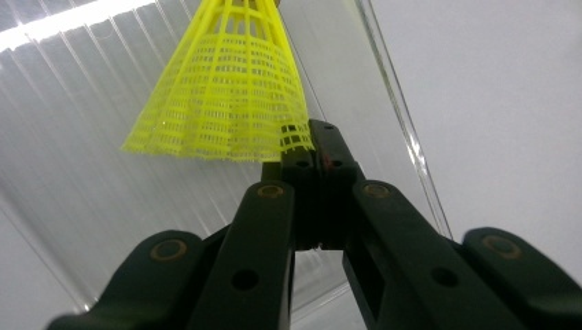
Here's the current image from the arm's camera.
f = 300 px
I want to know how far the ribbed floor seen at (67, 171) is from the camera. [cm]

13.7 cm.

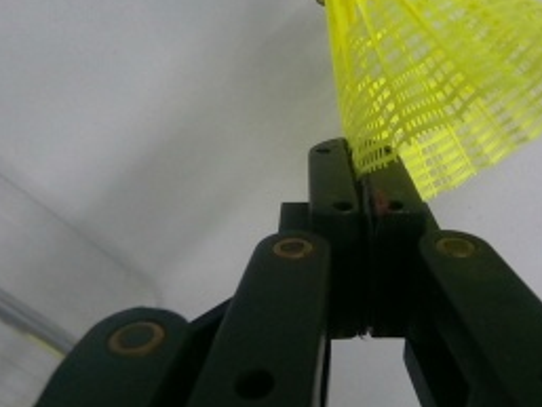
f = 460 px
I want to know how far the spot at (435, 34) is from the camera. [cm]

8.6 cm.

